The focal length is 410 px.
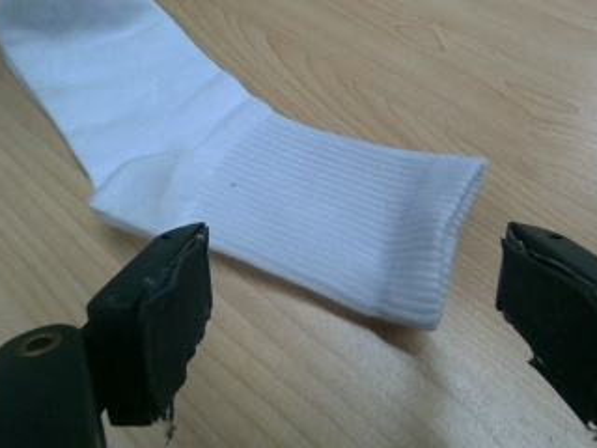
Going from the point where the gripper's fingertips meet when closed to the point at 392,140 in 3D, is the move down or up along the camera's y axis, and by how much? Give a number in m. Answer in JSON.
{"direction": "up", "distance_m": 0.046}

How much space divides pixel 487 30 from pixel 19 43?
0.260 m

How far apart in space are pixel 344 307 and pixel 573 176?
0.389ft

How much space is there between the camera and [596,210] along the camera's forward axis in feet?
0.538

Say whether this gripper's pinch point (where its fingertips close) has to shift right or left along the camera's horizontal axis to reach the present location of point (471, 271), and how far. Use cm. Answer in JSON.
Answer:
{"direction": "right", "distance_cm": 5.3}

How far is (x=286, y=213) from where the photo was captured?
0.164 metres

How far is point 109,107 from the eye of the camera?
0.670 feet

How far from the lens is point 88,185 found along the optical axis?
0.628 feet

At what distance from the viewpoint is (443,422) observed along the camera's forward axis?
13.3cm

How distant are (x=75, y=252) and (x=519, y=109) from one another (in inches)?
8.44

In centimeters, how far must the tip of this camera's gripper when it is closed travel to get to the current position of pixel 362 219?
4.9

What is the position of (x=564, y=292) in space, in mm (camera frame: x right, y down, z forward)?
(49, 13, 72)

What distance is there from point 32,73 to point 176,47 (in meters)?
0.077

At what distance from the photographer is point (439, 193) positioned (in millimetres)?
148

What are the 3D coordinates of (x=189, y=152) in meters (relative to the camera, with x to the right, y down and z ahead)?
(-0.047, -0.031, 0.179)

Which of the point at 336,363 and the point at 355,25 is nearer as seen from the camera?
the point at 336,363

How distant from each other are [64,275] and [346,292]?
11.6 centimetres

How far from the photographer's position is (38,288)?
0.169 m

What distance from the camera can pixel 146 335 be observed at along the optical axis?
2.63 inches

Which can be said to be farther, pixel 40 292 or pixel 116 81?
pixel 116 81

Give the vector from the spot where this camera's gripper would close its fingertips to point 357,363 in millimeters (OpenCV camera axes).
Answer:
(6, 43, 33)

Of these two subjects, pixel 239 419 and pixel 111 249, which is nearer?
pixel 239 419

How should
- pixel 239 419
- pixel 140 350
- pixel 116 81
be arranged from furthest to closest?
pixel 116 81
pixel 239 419
pixel 140 350

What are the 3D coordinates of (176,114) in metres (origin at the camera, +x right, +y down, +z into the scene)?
(-0.057, -0.051, 0.193)

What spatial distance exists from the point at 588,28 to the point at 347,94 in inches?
5.64

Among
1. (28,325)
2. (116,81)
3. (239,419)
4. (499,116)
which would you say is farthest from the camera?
(116,81)

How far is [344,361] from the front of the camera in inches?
5.71
